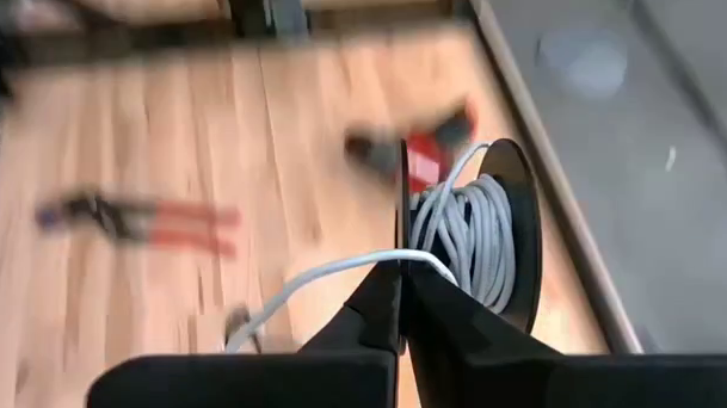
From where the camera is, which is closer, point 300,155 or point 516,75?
point 300,155

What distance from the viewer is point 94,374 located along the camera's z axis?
42.3 cm

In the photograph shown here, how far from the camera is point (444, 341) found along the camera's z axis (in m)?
0.07

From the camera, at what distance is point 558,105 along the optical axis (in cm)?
164.1

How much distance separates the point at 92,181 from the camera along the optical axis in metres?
0.51

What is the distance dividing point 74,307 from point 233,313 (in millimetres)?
184

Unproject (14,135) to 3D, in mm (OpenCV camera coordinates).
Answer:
(-479, -94, 527)

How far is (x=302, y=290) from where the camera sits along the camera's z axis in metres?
0.48

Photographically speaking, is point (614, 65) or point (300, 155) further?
point (614, 65)

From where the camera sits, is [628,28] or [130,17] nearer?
[130,17]

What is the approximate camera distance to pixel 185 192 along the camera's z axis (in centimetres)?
51.4

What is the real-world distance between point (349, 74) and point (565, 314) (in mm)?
467

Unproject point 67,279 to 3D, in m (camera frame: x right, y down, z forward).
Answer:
(-0.356, 0.091, 0.459)

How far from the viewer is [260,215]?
0.51 meters

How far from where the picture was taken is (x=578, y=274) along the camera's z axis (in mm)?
513

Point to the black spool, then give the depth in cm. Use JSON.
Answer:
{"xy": [485, 234], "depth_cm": 12.0}

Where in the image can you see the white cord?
(321, 270)

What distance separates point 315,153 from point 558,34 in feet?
5.76

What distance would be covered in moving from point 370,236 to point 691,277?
1.48 metres
